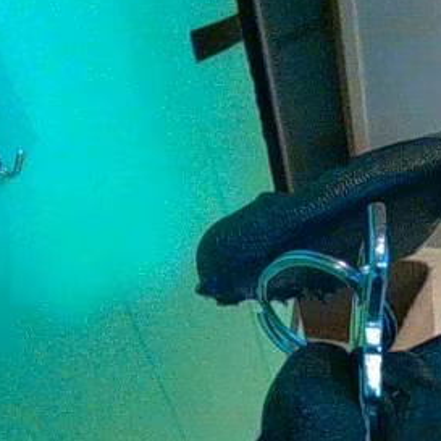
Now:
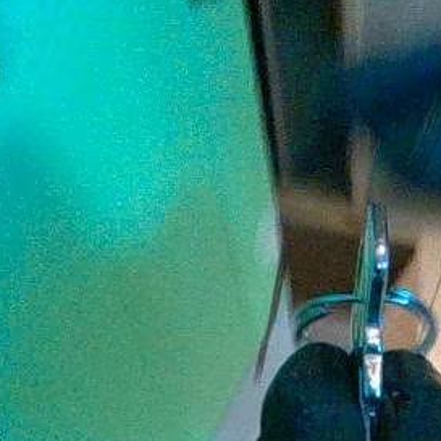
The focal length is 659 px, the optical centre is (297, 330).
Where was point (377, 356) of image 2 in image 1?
on the gripper
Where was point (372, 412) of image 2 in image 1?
on the gripper
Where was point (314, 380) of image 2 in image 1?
on the gripper
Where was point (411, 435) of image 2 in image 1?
on the gripper
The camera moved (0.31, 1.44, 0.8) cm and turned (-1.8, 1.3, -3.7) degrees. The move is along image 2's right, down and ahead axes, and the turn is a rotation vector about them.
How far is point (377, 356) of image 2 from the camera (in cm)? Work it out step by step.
Same point in image 1: it moves with the camera, so can't triangulate
Depth ≈ 8.1 cm
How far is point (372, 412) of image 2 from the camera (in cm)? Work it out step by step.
Same point in image 1: it moves with the camera, so can't triangulate
Depth ≈ 7.7 cm
